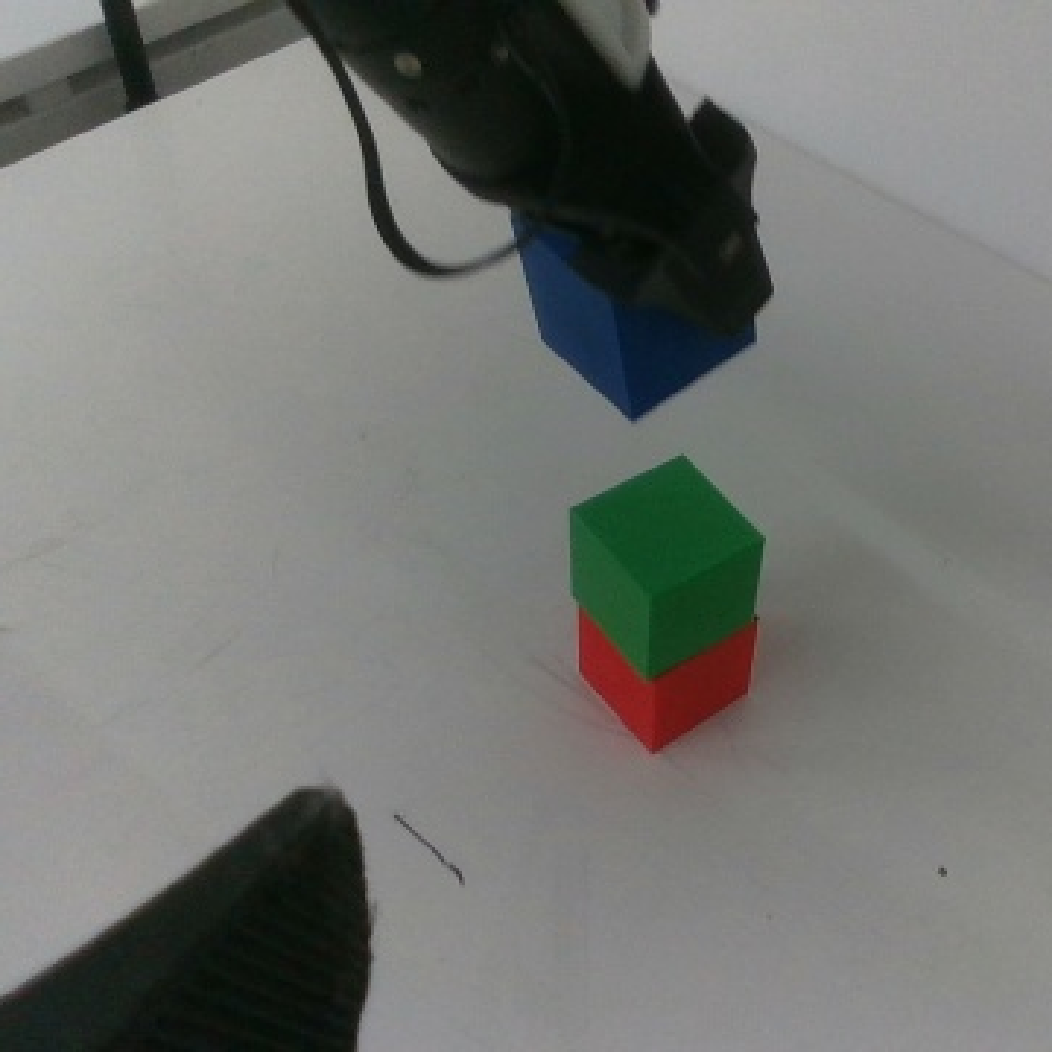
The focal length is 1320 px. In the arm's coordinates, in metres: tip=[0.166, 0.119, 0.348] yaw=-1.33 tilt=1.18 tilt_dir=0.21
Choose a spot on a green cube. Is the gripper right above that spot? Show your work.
Green cube: pixel (667, 550)
Spot straight below the gripper: below the picture
Error right in the picture ≈ -0.002 m
Error up in the picture ≈ 0.264 m
Picture right, in the arm's axes = (cos(yaw), sin(yaw)) = (cos(-1.33), sin(-1.33)) = (0.238, -0.971)
Picture up, in the arm's axes = (-sin(yaw), cos(yaw)) = (0.971, 0.238)
Move = error right × picture right + error up × picture up = -0.002 × (0.238, -0.971) + 0.264 × (0.971, 0.238) = (0.256, 0.065) m
New position = tip + move = (0.166, 0.119) + (0.256, 0.065) = (0.422, 0.184) m
Length of the move = √(0.256² + 0.065²) = 0.264 m
Lined up (within 0.02 m)? 0.264 ≥ 0.02, so no
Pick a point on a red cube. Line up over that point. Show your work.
Red cube: pixel (661, 682)
Spot straight below the gripper: below the picture
Error right in the picture ≈ -0.001 m
Error up in the picture ≈ 0.253 m
Picture right, in the arm's axes = (cos(yaw), sin(yaw)) = (cos(-1.33), sin(-1.33)) = (0.238, -0.971)
Picture up, in the arm's axes = (-sin(yaw), cos(yaw)) = (0.971, 0.238)
Move = error right × picture right + error up × picture up = -0.001 × (0.238, -0.971) + 0.253 × (0.971, 0.238) = (0.245, 0.061) m
New position = tip + move = (0.166, 0.119) + (0.245, 0.061) = (0.411, 0.180) m
Length of the move = √(0.245² + 0.061²) = 0.252 m
Lined up before moving (within 0.02 m)? 0.252 ≥ 0.02, so no
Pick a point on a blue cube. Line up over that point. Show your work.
Blue cube: pixel (620, 325)
Spot straight below the gripper: below the picture
Error right in the picture ≈ -0.020 m
Error up in the picture ≈ 0.237 m
Picture right, in the arm's axes = (cos(yaw), sin(yaw)) = (cos(-1.33), sin(-1.33)) = (0.238, -0.971)
Picture up, in the arm's axes = (-sin(yaw), cos(yaw)) = (0.971, 0.238)
Move = error right × picture right + error up × picture up = -0.020 × (0.238, -0.971) + 0.237 × (0.971, 0.238) = (0.225, 0.076) m
New position = tip + move = (0.166, 0.119) + (0.225, 0.076) = (0.391, 0.195) m
Length of the move = √(0.225² + 0.076²) = 0.237 m
Lined up before moving (within 0.02 m)? 0.237 ≥ 0.02, so no
